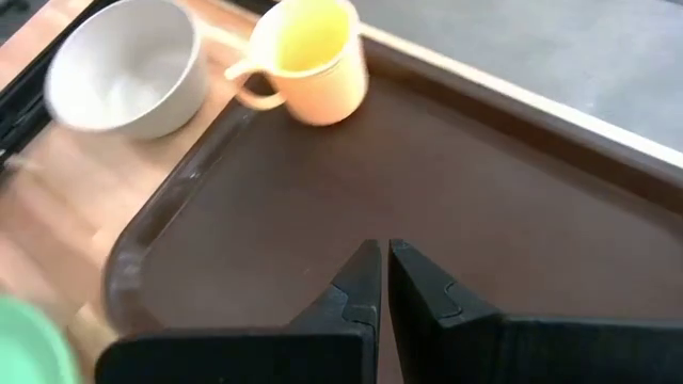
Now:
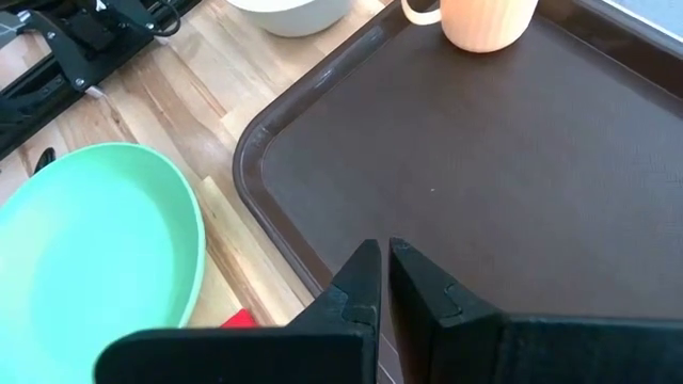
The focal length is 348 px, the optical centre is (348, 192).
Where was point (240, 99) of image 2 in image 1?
[109, 212]
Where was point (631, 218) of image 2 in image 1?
[489, 260]
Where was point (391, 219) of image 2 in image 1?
[273, 311]
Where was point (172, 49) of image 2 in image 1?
[29, 171]
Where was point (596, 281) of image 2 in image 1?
hidden
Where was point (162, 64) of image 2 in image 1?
[20, 188]
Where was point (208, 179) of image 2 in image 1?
[84, 307]
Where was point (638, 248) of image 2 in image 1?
[500, 288]
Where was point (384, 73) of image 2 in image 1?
[247, 158]
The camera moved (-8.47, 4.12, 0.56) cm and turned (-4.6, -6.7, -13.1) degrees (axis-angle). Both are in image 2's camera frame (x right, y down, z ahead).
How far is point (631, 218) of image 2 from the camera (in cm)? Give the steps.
Match in image 1: (489, 260)
Lens distortion: small
Corrected for the turn = (489, 260) rotated by (4.6, 6.7, 13.1) degrees = (519, 270)
Shift in x = 519 - 631 = -112 px
Pixels from centre = 519 - 348 = 171 px
Depth = (focal length × move right - pixels from centre × move ahead) / shift = (348 × (-8.47) - 171 × 0.56) / (-112) = (-2947.56 - 95.76) / (-112) = -3043.32 / (-112) = 27.2 cm
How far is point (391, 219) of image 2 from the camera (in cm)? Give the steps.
Match in image 1: (273, 311)
Lens distortion: small
Corrected for the turn = (273, 311) rotated by (4.6, 6.7, 13.1) degrees = (295, 264)
Shift in x = 295 - 391 = -96 px
Pixels from centre = 295 - 348 = -53 px
Depth = (focal length × move right - pixels from centre × move ahead) / shift = (348 × (-8.47) - (-53) × 0.56) / (-96) = (-2947.56 - (-29.68)) / (-96) = -2917.88 / (-96) = 30.4 cm
